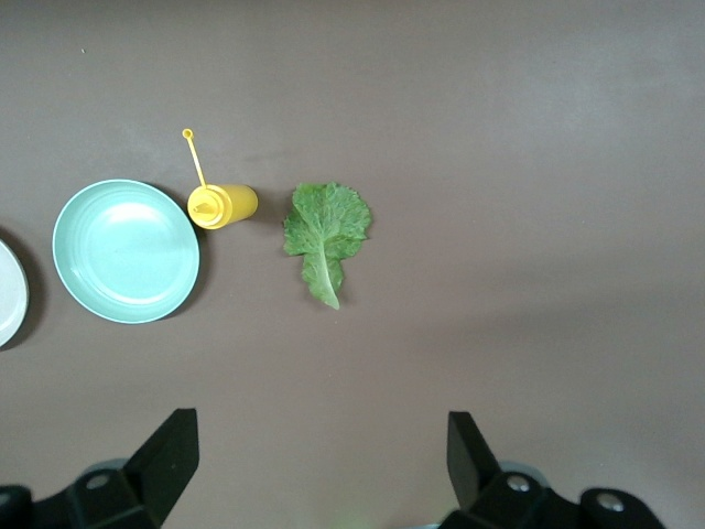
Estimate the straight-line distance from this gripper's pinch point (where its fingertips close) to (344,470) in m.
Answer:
0.564

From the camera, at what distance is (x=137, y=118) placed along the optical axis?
0.571 meters

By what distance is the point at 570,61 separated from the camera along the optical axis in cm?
56.4

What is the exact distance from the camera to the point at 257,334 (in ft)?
2.052

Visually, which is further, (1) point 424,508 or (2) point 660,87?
(1) point 424,508

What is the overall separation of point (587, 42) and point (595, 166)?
0.163 m

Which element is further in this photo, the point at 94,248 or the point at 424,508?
the point at 424,508

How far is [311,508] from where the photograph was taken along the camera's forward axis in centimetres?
67.6

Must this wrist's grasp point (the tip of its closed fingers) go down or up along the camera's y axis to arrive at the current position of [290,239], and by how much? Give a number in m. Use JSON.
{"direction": "up", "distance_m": 0.097}

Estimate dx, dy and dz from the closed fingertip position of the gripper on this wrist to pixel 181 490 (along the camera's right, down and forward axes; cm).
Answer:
(-4.4, 1.1, -3.1)

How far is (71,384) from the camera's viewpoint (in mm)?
635

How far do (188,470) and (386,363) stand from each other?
50.9 centimetres

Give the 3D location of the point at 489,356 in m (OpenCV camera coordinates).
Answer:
(0.200, 0.134, 0.634)

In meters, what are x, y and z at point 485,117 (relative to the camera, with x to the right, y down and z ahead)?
(0.176, -0.202, 0.575)

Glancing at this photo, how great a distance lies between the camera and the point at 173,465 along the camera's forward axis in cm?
12.9

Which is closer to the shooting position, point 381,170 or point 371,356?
point 381,170

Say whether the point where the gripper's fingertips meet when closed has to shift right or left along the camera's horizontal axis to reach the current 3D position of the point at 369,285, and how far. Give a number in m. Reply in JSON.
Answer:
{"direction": "right", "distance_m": 0.031}

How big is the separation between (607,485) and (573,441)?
0.324ft

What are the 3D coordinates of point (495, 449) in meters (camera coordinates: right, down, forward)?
(0.218, 0.285, 0.660)

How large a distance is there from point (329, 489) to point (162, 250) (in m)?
0.447

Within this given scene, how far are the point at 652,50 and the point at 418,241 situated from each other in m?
0.400

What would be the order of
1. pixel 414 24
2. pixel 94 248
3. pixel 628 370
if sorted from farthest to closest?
pixel 628 370
pixel 94 248
pixel 414 24

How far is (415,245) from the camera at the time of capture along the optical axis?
605mm

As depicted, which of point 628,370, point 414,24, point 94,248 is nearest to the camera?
point 414,24

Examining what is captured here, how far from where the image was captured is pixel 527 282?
0.615 m

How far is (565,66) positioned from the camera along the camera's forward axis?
0.565 m

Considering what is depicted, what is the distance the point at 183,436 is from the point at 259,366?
51.3cm
